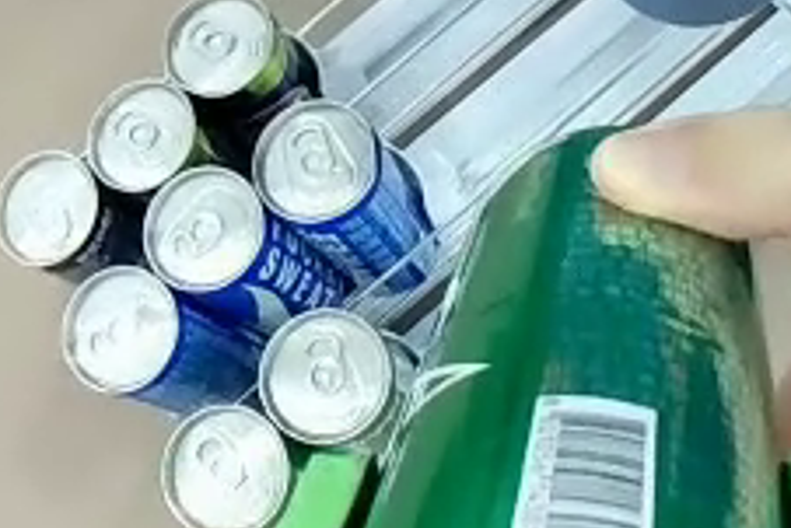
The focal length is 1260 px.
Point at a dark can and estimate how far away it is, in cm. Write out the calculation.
Position in the image: (327, 173)
Edge pixels: (310, 238), (397, 152)
Size in the image = √((397 − 310)² + (238 − 152)²) = 122 px
Actual size ≈ 5.0 cm
Distance from the camera = focal length × actual size ÷ size in the image = 1260 × 5.0 ÷ 122 = 51.6 cm
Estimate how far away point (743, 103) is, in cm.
64.3
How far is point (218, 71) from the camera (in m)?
0.530
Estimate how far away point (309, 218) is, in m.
0.490
